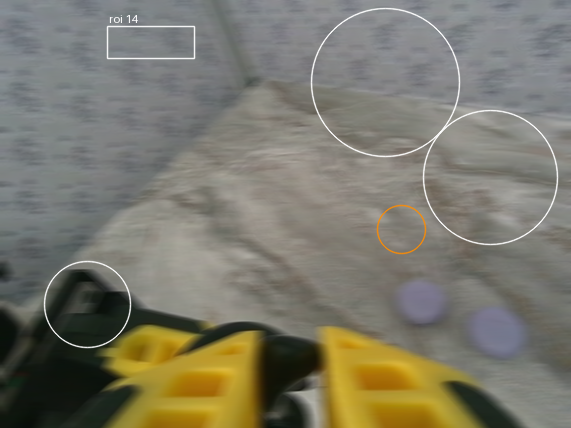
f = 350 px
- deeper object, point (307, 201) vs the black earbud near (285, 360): point (307, 201)
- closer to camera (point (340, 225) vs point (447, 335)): point (447, 335)
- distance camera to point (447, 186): 47 cm
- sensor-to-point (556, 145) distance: 46 cm
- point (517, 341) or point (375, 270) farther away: point (375, 270)
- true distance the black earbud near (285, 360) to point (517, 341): 33 cm
